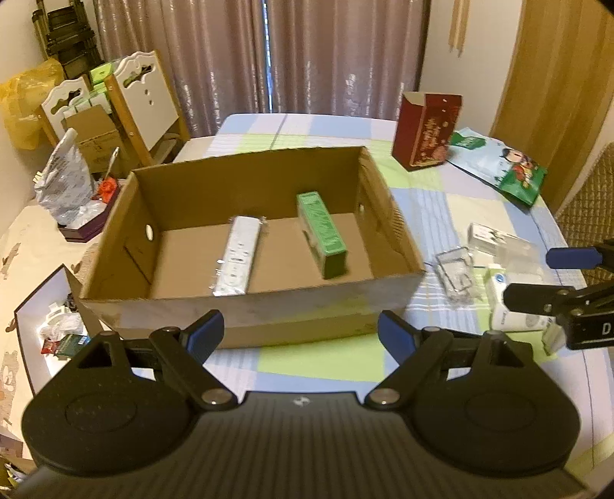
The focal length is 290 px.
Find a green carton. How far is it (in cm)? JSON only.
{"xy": [322, 233], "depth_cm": 36.5}
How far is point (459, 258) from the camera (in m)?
0.39
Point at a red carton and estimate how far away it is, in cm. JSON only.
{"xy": [423, 133], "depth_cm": 47.2}
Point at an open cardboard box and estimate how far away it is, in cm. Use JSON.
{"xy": [265, 310], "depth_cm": 25.2}
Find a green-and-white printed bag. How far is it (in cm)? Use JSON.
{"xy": [502, 166], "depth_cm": 48.7}
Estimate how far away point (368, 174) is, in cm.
35.2
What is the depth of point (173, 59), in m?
1.24
